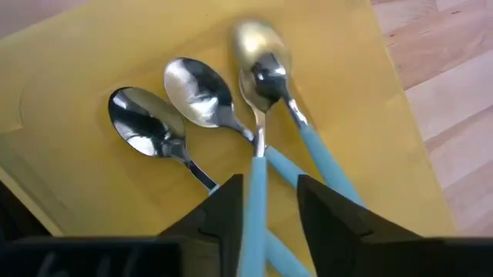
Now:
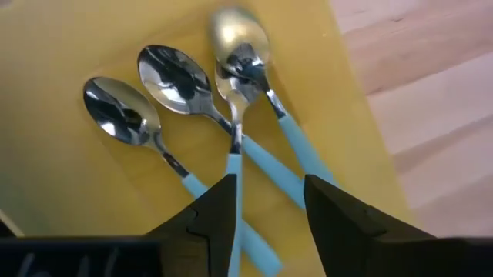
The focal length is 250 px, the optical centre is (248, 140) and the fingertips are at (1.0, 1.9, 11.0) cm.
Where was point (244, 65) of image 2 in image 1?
[266, 74]
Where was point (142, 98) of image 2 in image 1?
[168, 108]
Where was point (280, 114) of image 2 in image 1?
[301, 125]
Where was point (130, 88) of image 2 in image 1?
[157, 98]
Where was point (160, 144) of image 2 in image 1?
[185, 155]
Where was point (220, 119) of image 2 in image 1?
[243, 131]
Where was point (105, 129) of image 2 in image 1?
[129, 140]
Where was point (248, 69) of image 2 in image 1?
[269, 79]
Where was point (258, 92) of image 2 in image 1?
[280, 101]
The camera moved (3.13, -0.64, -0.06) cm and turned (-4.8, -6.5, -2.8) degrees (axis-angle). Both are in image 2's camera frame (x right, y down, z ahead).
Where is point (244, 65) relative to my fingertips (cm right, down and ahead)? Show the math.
Match in image 1: (266, 74)
Lens distortion: small
Without the rotation = (266, 74) rotated by (4.8, 6.5, 2.8) degrees = (300, 51)
Disparity in x = 300 - 244 = 56 px
Pixels from centre = 300 - 248 = 52 px
Depth = (focal length × move right - pixels from centre × move ahead) / disparity = (250 × 3.13 - 52 × (-0.06)) / 56 = (782.5 - (-3.12)) / 56 = 785.62 / 56 = 14.0 cm
Right of the camera = (x - centre x) × depth / focal length = (244 - 248) × 14.0 / 250 = -0.2 cm
Down from the camera = (y - centre y) × depth / focal length = (65 - 140) × 14.0 / 250 = -4.2 cm
From the fingertips = (right, down, depth) - fingertips = (-0.2, -4.2, 14.0) - (1.0, 1.9, 11.0) = (-1.2, -6.1, 3.0) cm
Is that point where the fingertips would close? no
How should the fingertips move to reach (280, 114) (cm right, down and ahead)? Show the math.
Match in image 1: (301, 125)
Lens distortion: small
Without the rotation = (301, 125) rotated by (4.8, 6.5, 2.8) degrees = (333, 106)
Disparity in x = 333 - 280 = 53 px
Pixels from centre = 333 - 248 = 85 px
Depth = (focal length × move right - pixels from centre × move ahead) / disparity = (250 × 3.13 - 85 × (-0.06)) / 53 = (782.5 - (-5.1)) / 53 = 787.6 / 53 = 14.9 cm
Right of the camera = (x - centre x) × depth / focal length = (280 - 248) × 14.9 / 250 = 1.9 cm
Down from the camera = (y - centre y) × depth / focal length = (114 - 140) × 14.9 / 250 = -1.5 cm
From the fingertips = (right, down, depth) - fingertips = (1.9, -1.5, 14.9) - (1.0, 1.9, 11.0) = (0.9, -3.4, 3.9) cm
Is that point where the fingertips would close? no
